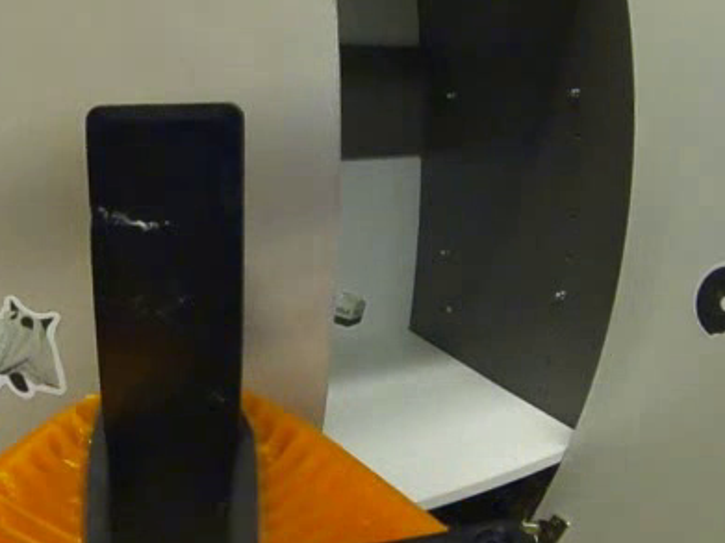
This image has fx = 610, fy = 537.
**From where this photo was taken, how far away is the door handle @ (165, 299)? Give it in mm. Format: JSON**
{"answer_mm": 106}

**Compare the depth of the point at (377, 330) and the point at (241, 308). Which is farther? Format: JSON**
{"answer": "point at (377, 330)"}

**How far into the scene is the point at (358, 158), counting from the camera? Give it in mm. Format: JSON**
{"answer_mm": 562}

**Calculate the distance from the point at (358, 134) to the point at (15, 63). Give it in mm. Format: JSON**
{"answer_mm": 446}

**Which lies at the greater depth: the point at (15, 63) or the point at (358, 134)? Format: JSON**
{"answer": "point at (358, 134)"}

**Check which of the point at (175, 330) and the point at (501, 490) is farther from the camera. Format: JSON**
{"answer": "point at (501, 490)"}

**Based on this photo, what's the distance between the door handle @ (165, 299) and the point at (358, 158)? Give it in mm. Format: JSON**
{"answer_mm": 474}

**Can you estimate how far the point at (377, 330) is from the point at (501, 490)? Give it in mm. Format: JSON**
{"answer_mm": 246}

